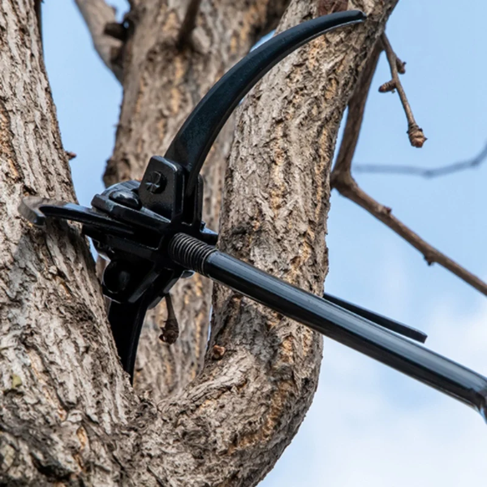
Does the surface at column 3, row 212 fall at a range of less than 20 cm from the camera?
No.
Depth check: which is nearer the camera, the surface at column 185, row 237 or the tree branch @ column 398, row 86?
The surface at column 185, row 237.
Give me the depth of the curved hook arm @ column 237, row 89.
56.8 cm.
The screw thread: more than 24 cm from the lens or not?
Yes.
